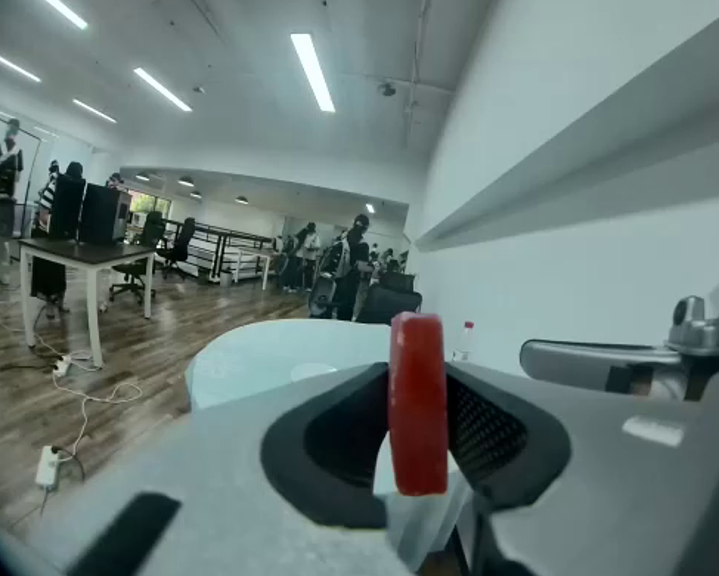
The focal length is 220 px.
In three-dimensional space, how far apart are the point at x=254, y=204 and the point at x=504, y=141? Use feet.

Around 18.0 feet.

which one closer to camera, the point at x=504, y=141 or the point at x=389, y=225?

The point at x=504, y=141.

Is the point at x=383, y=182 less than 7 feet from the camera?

Nope.

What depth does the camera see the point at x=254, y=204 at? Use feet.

Around 16.2 feet.

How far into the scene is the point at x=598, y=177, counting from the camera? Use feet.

Around 1.1 feet.

